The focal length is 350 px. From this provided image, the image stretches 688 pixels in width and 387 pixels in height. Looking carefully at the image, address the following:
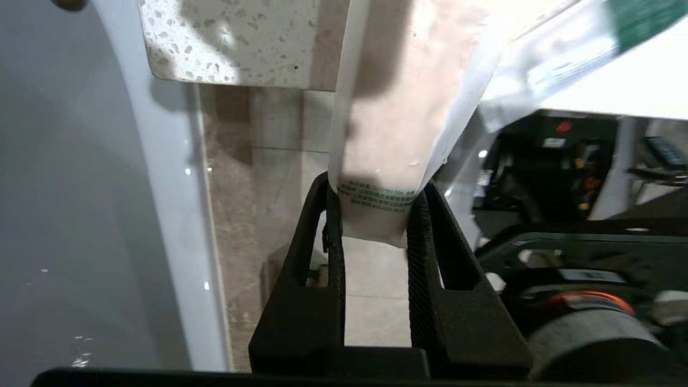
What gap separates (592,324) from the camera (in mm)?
216

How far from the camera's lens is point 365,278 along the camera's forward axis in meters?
0.997

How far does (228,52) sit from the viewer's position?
15.9cm

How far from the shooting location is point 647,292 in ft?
0.827

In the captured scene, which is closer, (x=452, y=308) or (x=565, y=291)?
(x=452, y=308)

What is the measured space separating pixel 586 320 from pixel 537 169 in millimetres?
760

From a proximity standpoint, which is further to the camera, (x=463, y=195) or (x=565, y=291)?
(x=463, y=195)

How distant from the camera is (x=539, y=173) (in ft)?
2.909

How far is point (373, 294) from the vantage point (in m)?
1.033

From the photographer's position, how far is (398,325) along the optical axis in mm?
1110

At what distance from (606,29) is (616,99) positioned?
1.50 inches

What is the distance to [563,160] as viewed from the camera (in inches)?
33.20

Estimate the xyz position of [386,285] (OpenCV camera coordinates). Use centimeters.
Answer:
(11.1, 25.3, 101.2)

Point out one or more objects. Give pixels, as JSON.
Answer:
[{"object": "translucent packet", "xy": [387, 123]}]

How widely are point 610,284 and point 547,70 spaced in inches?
6.50

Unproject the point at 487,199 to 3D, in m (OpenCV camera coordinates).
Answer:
(0.387, 0.003, 0.980)

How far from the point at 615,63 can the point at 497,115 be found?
0.056 meters

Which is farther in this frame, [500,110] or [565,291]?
[565,291]
